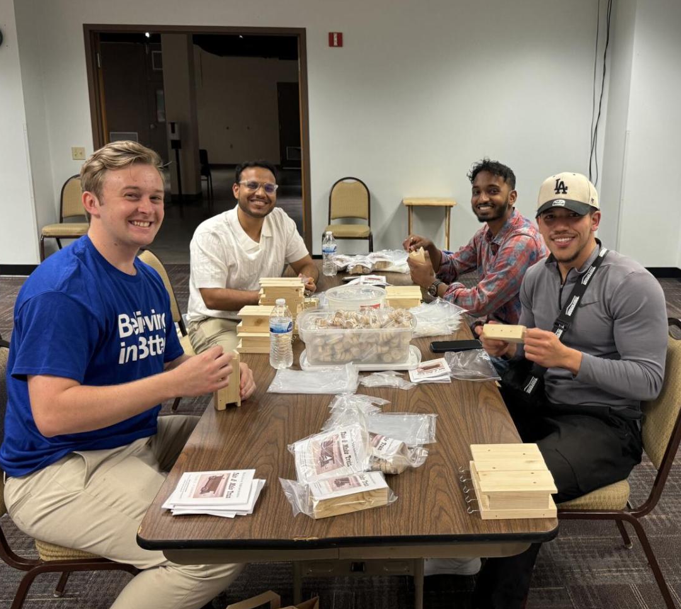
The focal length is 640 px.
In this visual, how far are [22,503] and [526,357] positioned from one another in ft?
4.41

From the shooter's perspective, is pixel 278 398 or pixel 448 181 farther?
pixel 448 181

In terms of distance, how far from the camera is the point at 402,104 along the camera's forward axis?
6411 millimetres

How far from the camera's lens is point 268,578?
2097mm

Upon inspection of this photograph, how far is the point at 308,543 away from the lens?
1.12m

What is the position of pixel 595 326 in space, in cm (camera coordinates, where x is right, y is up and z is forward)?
(73, -6, 182)

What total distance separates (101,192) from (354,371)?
0.84m

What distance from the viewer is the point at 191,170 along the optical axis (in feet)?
37.7

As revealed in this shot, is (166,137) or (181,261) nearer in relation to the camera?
(181,261)

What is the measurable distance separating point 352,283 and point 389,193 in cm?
389

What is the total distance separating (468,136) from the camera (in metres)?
6.49

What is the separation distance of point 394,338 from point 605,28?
18.7 ft

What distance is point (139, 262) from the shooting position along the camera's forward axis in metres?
1.84

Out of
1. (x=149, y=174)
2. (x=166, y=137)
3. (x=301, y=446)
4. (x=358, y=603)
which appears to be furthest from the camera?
(x=166, y=137)

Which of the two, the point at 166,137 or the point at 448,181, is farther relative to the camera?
the point at 166,137

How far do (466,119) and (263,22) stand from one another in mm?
2212

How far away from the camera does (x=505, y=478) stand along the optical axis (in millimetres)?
1194

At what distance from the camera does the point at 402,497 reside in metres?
1.23

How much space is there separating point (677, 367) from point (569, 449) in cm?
37

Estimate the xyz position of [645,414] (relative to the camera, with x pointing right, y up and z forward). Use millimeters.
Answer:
(887, -319, 1842)

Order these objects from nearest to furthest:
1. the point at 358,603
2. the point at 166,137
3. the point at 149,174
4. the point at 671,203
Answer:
the point at 149,174
the point at 358,603
the point at 671,203
the point at 166,137

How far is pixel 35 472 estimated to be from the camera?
1512mm

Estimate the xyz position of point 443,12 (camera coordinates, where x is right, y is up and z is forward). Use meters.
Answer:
(1.00, 2.84, 6.19)
